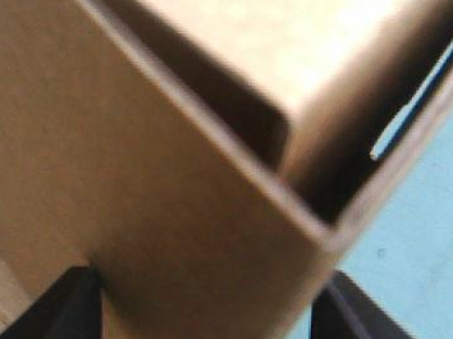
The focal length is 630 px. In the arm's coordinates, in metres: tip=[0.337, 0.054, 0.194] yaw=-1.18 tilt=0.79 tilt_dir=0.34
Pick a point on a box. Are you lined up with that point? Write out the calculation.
Box: pixel (175, 127)
Going straight down, the gripper lands at: (206, 314)
Gap right in the image ≈ -0.009 m
Gap up in the image ≈ 0.008 m
Image right, in the arm's axes = (cos(yaw), sin(yaw)) = (cos(-1.18), sin(-1.18)) = (0.381, -0.925)
Image up, in the arm's axes = (-sin(yaw), cos(yaw)) = (0.925, 0.381)
Move = gap right × image right + gap up × image up = -0.009 × (0.381, -0.925) + 0.008 × (0.925, 0.381) = (0.004, 0.011) m
Goal = tip + move = (0.337, 0.054) + (0.004, 0.011) = (0.341, 0.065) m
Distance to move = √(0.004² + 0.011²) = 0.012 m
Lined up (within 0.02 m)? 0.012 < 0.02, so yes
